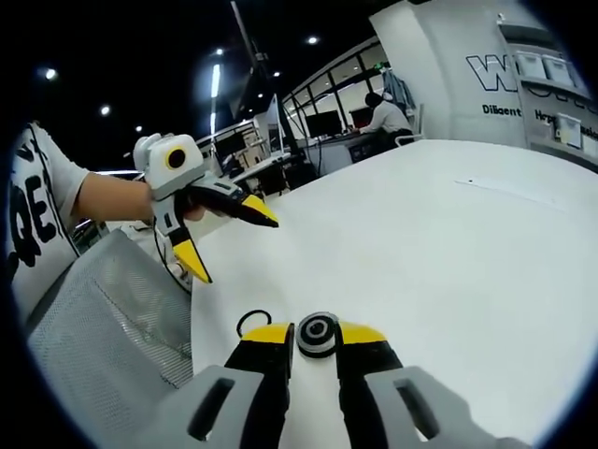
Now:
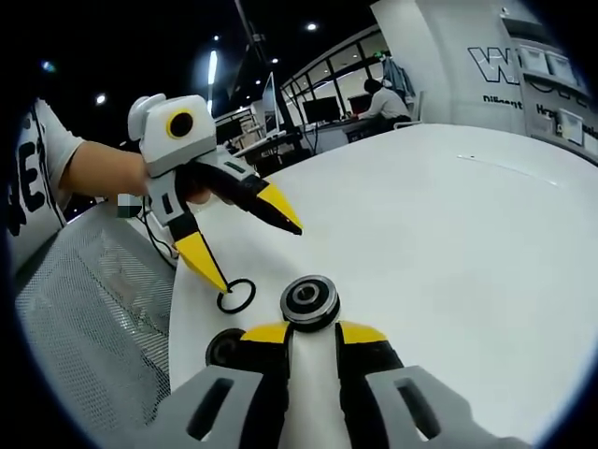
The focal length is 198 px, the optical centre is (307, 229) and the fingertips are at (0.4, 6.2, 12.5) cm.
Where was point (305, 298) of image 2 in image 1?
[316, 332]
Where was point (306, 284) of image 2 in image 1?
[316, 321]
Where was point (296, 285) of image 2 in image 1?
[308, 321]
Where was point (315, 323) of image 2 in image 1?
[325, 351]
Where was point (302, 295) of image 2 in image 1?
[313, 329]
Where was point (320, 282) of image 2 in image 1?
[328, 317]
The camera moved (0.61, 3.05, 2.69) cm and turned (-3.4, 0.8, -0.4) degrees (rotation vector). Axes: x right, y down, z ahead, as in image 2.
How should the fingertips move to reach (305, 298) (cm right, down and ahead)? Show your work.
Match in image 1: (316, 332)
Lens distortion: too large to triangulate
Depth by eye ≈ 13.1 cm
Right of the camera ≈ -0.2 cm
Down from the camera ≈ 4.8 cm
From the fingertips = (right, down, depth) - fingertips = (-0.2, 4.8, 13.1) - (0.4, 6.2, 12.5) = (-0.6, -1.4, 0.6) cm
Between the fingers? maybe
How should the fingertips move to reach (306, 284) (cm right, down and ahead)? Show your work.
Match in image 1: (316, 321)
Lens distortion: too large to triangulate
Depth by eye ≈ 14.0 cm
Right of the camera = (x - centre x) · depth / focal length = (306 - 307) · 14.0 / 198 = -0.1 cm
Down from the camera = (y - centre y) · depth / focal length = (284 - 229) · 14.0 / 198 = 3.9 cm
From the fingertips = (right, down, depth) - fingertips = (-0.1, 3.9, 14.0) - (0.4, 6.2, 12.5) = (-0.5, -2.3, 1.5) cm
Between the fingers? no
